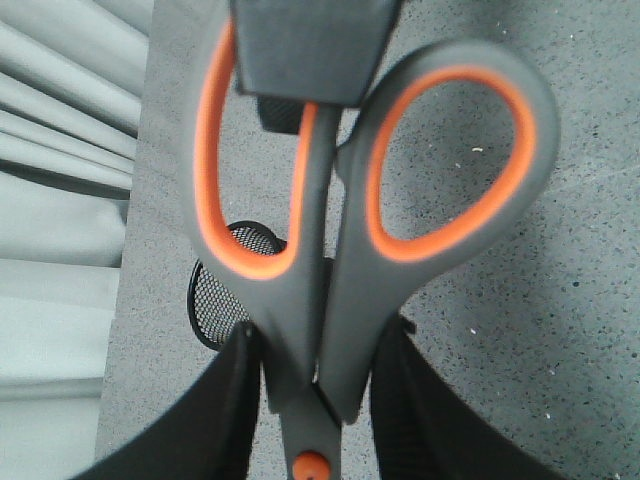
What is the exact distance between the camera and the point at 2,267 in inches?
19.21

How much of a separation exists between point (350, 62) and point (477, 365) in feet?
0.915

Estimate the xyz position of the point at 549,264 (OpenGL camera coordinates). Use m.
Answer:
(0.141, -0.027, -0.305)

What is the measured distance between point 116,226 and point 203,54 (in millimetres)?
615

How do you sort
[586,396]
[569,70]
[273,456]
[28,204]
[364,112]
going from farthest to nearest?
1. [28,204]
2. [273,456]
3. [569,70]
4. [586,396]
5. [364,112]

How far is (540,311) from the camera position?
30.0 cm

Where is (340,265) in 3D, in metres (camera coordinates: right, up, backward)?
(0.004, -0.009, -0.102)

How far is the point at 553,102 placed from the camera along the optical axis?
0.090 meters

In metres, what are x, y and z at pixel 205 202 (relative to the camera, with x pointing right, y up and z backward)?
(-0.023, 0.004, -0.098)

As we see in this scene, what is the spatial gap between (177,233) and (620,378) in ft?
1.419

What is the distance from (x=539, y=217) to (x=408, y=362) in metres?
0.258

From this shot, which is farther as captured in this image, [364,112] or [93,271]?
[93,271]

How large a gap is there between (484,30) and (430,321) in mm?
231

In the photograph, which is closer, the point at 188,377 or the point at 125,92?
the point at 188,377

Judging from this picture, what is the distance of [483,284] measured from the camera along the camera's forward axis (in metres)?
0.325

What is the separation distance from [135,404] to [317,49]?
505 millimetres

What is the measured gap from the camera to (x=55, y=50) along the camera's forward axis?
672 mm

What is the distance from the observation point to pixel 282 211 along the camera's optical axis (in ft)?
1.515

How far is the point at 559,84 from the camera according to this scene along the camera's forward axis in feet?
1.112

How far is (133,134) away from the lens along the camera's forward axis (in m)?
0.737

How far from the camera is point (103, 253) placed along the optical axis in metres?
0.627

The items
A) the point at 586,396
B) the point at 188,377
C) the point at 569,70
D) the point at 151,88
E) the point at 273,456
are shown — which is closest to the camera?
the point at 586,396

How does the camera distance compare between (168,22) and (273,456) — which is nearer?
(273,456)
